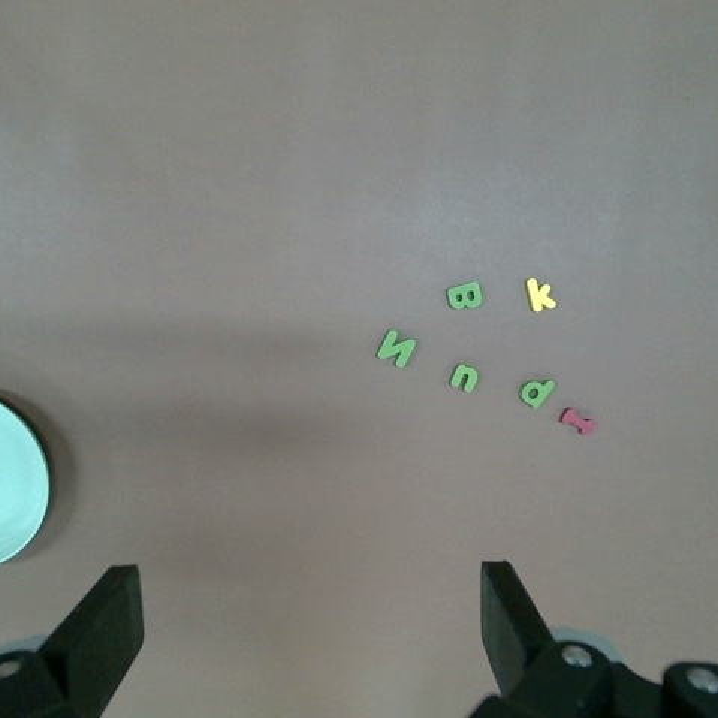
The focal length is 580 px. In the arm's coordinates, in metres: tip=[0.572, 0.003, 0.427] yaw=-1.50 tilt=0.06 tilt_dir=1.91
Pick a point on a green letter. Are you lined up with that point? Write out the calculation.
Green letter: pixel (388, 350)
Spot straight below the gripper: (358, 364)
Error right in the picture ≈ 0.031 m
Error up in the picture ≈ 0.014 m
Picture right, in the arm's axes = (cos(yaw), sin(yaw)) = (cos(-1.50), sin(-1.50)) = (0.071, -0.997)
Picture up, in the arm's axes = (-sin(yaw), cos(yaw)) = (0.997, 0.071)
Move = error right * picture right + error up * picture up = 0.031 * (0.071, -0.997) + 0.014 * (0.997, 0.071) = (0.016, -0.030) m
Target = tip + move = (0.572, 0.003) + (0.016, -0.030) = (0.588, -0.027) m
Distance to move = sqrt(0.016^2 + (-0.030)^2) = 0.034 m
Lined up (within 0.02 m)? 0.034 >= 0.02, so no
